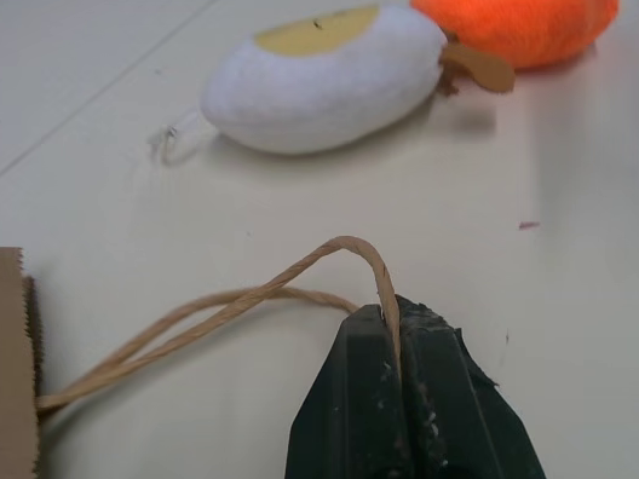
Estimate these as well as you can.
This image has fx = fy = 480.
> To grasp the white soft toy located at x=320, y=82, what opening width is needed (inches)? Round it. Tell me briefly.
Around 2 in, I'd say.
> Looking at this picture, how long is the white soft toy located at x=320, y=82 (inches)? Round it. Tell me briefly.
Approximately 4 in.
> The white soft toy located at x=320, y=82 — depth (inches)? Round it. Tell me briefly.
Close to 7 in.
> Work out how far the orange plush toy located at x=535, y=28 is from the camera's viewpoint. In inches, please. Round it. Tell me briefly.
Somewhere near 8 in.
